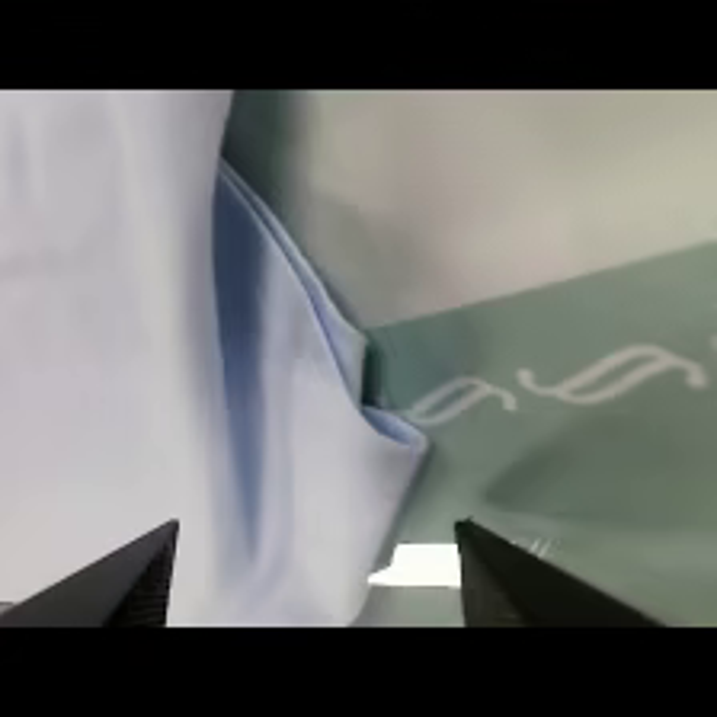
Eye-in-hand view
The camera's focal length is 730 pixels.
(1) Compute the depth of point column 30, row 276 in camera coordinates. Report lengths in inches.
Solution: about 9.7 inches
(2) Compute the depth of point column 267, row 558 in camera coordinates. Report lengths in inches.
Solution: about 9.5 inches
(3) Compute the depth of point column 174, row 241 in camera coordinates. Report lengths in inches.
Solution: about 7.7 inches
(4) Compute the depth of point column 43, row 459 in camera coordinates. Report lengths in inches.
Solution: about 11.6 inches
